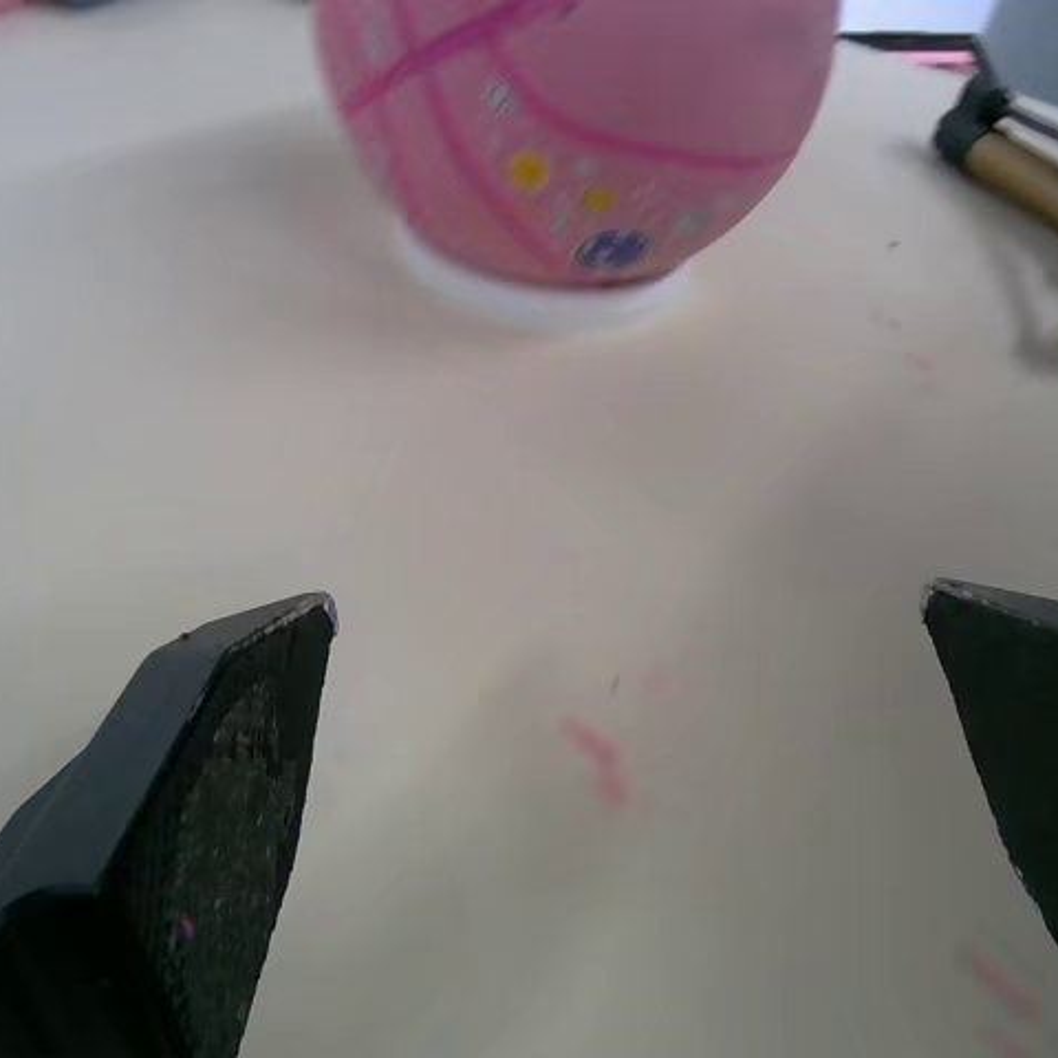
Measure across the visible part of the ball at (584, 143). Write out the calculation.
Actual span ≈ 14.3 cm
Edge pixels: (353, 143), (801, 143)
Span in pixels = 801 - 353 = 448 px
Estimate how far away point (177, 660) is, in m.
0.072
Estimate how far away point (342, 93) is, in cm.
26.3
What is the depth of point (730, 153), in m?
0.261
